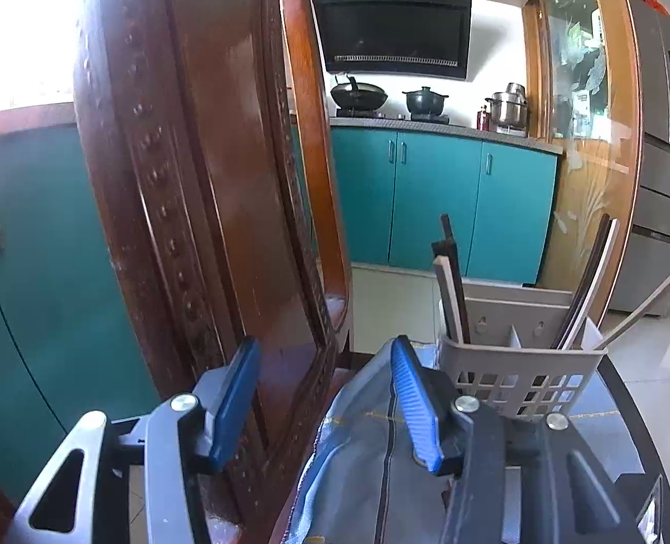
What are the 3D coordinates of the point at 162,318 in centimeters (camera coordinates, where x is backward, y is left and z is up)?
(-11.1, 6.7, -1.8)

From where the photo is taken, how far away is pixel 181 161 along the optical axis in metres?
0.11

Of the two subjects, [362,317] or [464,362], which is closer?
[464,362]

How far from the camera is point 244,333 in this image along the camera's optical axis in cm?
15.7

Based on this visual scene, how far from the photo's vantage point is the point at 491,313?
0.26 m

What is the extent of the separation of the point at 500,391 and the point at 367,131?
1.49m

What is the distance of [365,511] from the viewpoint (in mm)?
208

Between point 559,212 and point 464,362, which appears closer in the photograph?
point 464,362

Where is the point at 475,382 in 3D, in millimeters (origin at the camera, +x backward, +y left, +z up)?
(-196, -98, -77)

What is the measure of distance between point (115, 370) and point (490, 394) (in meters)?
0.61

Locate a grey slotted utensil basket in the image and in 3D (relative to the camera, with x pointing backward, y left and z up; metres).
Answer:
(519,375), at (-0.185, -0.128, -0.072)

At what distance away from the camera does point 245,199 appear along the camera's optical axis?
167 mm

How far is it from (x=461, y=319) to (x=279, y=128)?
0.18 m

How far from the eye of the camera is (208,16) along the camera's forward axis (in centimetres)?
11.9

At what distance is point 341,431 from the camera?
0.921 feet

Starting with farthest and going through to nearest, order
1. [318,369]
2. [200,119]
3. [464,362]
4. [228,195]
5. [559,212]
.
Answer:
[559,212]
[318,369]
[464,362]
[228,195]
[200,119]

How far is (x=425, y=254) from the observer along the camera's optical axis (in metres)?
1.65

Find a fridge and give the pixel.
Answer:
(669, 137)

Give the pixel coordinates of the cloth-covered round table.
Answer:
[649,427]

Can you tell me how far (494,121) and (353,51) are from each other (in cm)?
98.6
